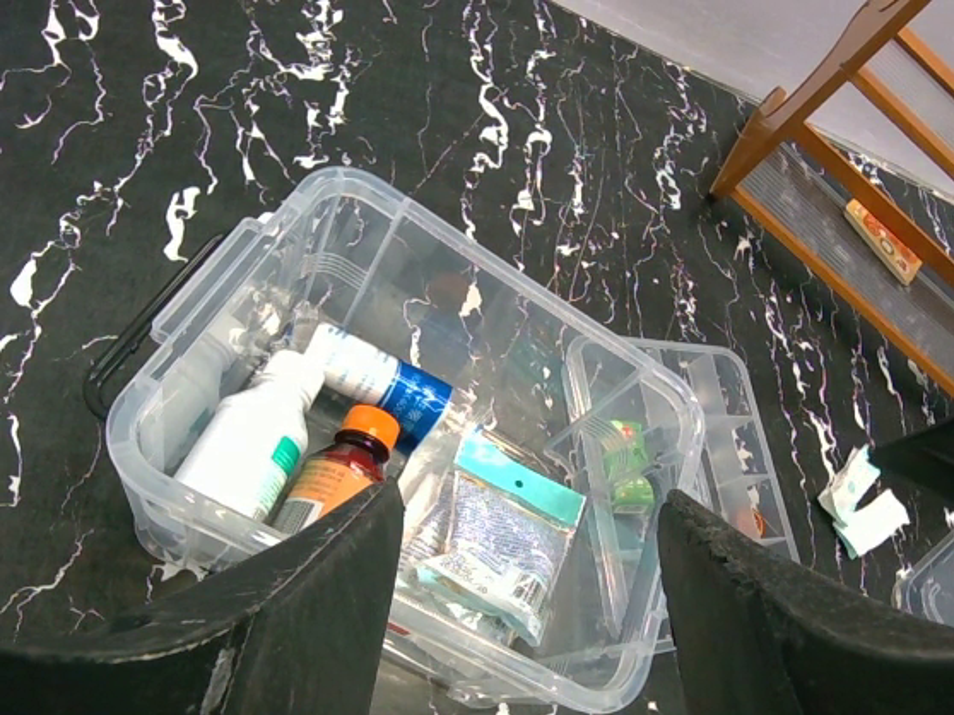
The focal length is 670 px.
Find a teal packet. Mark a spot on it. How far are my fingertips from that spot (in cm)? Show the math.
Where the fingertips would meet: at (526, 500), depth ≈ 14.9 cm
Teal packet: at (515, 517), depth ≈ 34.7 cm
Forward = object depth - fingertip depth = 34.7 - 14.9 = 19.8 cm
Right of the fingertips ≈ -0.8 cm
Down from the fingertips ≈ 3.4 cm
Total distance = sqrt(forward^2 + right^2 + down^2) = sqrt(19.8^2 + (-0.8)^2 + 3.4^2) = 20.1 cm
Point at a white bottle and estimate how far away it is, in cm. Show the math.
Position in the image: (241, 462)
Edge pixels: (219, 405), (302, 453)
Size in pixels = sqrt((302 - 219)^2 + (453 - 405)^2) = 96 px
Real size ≈ 4.3 cm
Distance = focal length * real size / size in pixels = 670 * 4.3 / 96 = 30.0 cm
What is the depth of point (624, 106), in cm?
60.9
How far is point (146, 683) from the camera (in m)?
0.053
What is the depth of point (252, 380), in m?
0.333
